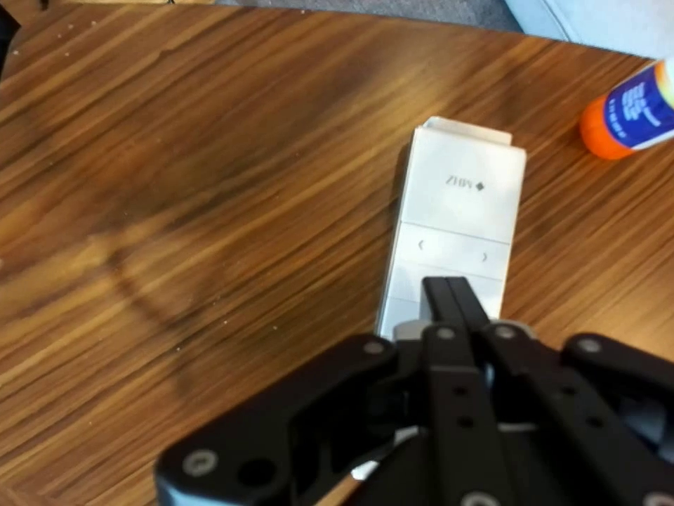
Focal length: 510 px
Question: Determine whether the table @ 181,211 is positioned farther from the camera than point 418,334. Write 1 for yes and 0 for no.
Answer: 1

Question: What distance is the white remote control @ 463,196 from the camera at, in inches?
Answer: 7.5 inches

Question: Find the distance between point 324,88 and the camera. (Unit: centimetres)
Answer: 20.3 centimetres

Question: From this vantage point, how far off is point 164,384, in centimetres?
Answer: 19.0 centimetres

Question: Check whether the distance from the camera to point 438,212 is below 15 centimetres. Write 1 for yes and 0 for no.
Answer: 0

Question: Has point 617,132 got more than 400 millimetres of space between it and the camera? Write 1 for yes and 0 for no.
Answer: 0

